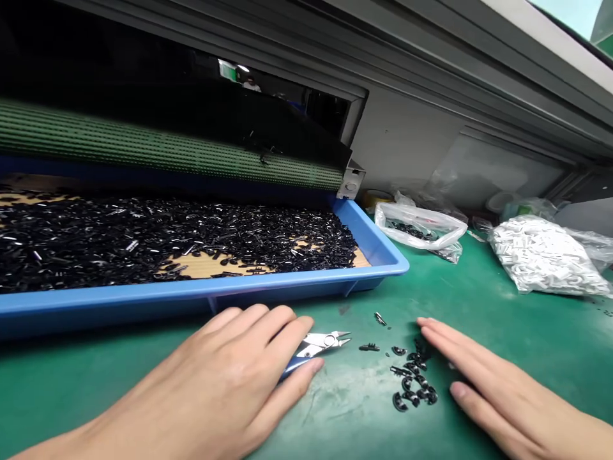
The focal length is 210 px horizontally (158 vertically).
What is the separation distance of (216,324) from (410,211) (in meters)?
0.398

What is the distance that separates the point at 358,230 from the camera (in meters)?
0.359

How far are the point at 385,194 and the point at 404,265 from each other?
1.324 feet

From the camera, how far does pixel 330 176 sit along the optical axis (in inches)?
14.44

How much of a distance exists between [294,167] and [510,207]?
703 millimetres

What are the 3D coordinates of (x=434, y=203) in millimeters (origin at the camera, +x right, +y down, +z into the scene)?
(372, -103, 526)

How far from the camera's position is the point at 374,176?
53.6cm

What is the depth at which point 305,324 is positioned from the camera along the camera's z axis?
0.193m

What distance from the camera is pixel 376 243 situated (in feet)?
0.984

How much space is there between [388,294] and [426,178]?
496 millimetres

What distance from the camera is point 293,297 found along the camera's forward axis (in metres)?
0.258

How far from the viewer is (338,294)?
269 mm

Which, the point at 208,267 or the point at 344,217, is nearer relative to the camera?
the point at 208,267

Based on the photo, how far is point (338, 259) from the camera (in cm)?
31.0

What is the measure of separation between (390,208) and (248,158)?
29.5 centimetres

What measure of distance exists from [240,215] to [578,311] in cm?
68.5

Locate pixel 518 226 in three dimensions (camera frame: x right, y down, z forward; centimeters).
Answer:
(50.4, -1.2, 37.6)

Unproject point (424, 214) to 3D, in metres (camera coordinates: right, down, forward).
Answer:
(0.251, -0.043, 0.390)

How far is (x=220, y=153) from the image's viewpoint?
33.4 centimetres
